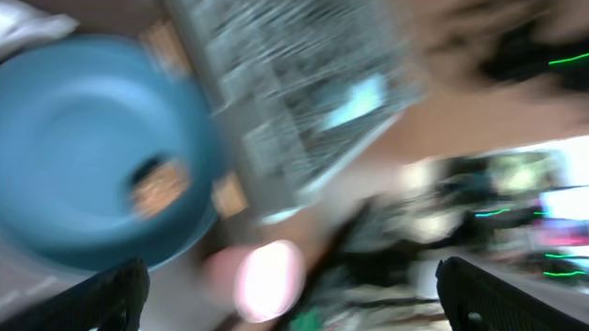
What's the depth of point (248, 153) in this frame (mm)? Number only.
385

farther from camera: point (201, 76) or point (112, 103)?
point (201, 76)

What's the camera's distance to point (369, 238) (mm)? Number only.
536

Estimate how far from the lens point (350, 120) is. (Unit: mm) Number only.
603

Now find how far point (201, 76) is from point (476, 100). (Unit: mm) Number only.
746

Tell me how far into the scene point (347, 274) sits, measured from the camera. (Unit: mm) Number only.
517

